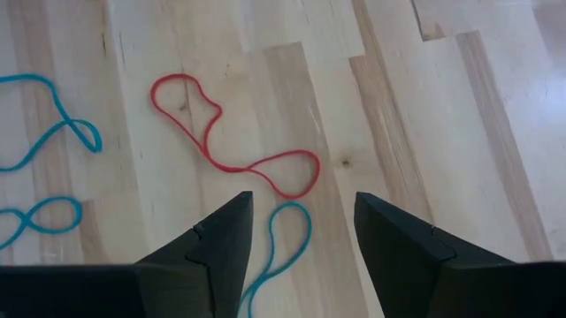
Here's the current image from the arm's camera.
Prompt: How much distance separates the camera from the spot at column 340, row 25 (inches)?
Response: About 8in

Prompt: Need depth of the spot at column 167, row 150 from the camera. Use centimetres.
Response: About 20cm

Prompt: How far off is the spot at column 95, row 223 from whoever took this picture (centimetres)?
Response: About 19cm

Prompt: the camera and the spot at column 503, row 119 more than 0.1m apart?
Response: Yep

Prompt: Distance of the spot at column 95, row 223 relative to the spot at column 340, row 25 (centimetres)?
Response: About 22cm

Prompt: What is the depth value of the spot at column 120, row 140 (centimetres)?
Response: About 20cm

